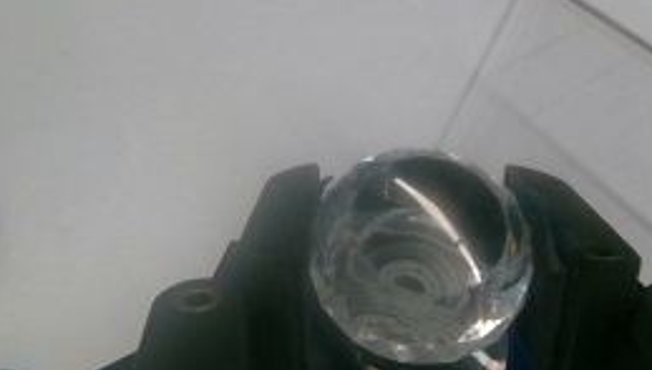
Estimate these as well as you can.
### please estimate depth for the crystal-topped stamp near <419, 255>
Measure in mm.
Close to 84 millimeters.

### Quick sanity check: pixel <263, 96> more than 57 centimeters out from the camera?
No

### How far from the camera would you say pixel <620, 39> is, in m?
It's roughly 0.270 meters from the lens.

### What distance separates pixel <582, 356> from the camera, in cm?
Roughly 7.8 centimeters from the viewpoint.

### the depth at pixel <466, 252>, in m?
Approximately 0.083 meters.

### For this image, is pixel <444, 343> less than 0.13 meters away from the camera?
Yes

